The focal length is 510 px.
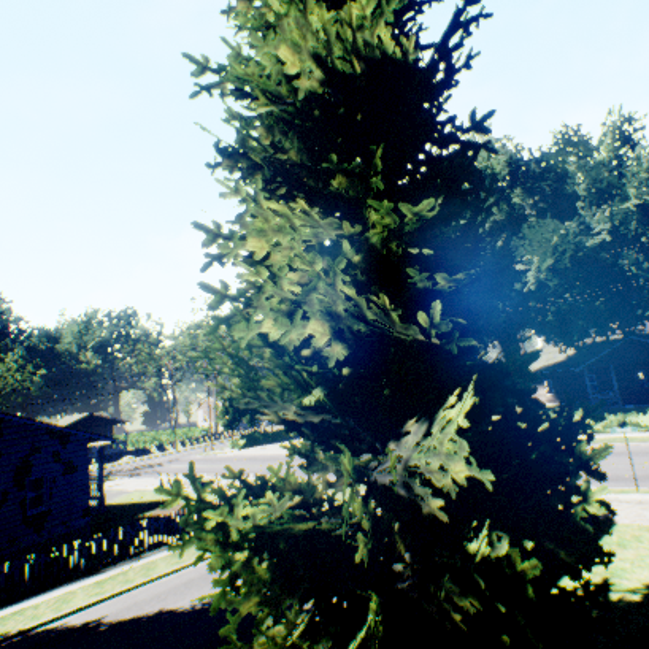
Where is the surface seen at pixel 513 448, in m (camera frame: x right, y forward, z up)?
(2.82, 7.44, -1.80)

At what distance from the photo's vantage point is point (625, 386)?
4511 centimetres

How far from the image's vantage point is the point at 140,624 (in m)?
15.5

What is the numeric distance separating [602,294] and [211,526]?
3287 centimetres

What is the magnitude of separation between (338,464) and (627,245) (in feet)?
116

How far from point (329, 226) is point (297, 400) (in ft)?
9.09

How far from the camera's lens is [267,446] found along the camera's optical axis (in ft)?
191

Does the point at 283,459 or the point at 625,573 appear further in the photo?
the point at 283,459

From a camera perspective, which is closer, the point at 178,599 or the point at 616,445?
the point at 178,599

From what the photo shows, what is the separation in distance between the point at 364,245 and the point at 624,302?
107ft

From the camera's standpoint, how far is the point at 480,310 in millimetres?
8251

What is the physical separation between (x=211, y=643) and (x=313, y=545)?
743 centimetres

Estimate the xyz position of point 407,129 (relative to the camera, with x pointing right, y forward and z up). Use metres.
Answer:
(1.49, 8.63, 3.51)

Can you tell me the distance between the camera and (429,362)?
8165mm

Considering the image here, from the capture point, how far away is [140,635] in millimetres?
14743

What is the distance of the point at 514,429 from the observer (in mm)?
8382

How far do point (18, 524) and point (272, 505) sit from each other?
22.0 metres

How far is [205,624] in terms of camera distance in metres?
14.6

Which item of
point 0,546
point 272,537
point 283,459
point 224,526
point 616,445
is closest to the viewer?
point 224,526

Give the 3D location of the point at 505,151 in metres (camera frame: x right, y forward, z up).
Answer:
(13.55, 35.34, 12.98)

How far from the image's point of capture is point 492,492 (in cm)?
755

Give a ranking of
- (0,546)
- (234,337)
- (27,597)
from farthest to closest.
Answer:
1. (234,337)
2. (0,546)
3. (27,597)

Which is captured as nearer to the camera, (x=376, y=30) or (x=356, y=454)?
(x=376, y=30)
